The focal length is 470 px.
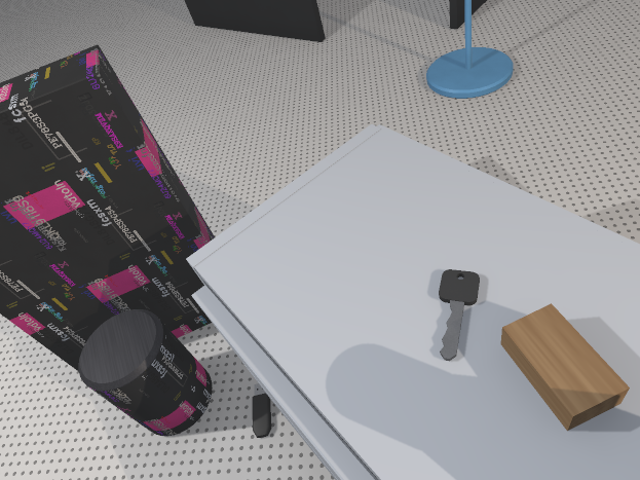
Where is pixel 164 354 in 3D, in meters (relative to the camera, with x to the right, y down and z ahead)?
(-0.127, 0.093, 0.386)

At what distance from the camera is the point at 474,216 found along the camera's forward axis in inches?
10.76

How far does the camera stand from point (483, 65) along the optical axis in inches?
27.50

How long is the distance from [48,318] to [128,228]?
4.91 inches

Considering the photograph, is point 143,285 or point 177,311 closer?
point 143,285

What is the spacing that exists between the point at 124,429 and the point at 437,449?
0.37 metres

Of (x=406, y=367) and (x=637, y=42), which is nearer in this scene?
(x=406, y=367)

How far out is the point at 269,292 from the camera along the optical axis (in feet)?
0.89

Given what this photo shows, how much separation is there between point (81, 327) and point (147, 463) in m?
0.14

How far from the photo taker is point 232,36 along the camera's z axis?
1.02 meters

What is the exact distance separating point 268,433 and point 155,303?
0.17 metres

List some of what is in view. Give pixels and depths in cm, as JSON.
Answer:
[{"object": "can", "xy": [146, 372], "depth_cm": 37.1}, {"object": "block", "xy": [562, 367], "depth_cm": 19.0}, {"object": "box", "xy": [57, 205], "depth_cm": 36.6}, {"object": "plug", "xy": [261, 412], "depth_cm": 42.8}]

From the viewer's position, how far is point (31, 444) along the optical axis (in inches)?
18.62

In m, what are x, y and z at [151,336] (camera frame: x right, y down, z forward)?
(-0.138, 0.079, 0.385)

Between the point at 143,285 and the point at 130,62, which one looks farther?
the point at 130,62

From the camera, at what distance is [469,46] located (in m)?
0.68

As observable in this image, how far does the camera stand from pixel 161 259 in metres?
0.44

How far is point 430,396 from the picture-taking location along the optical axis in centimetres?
21.1
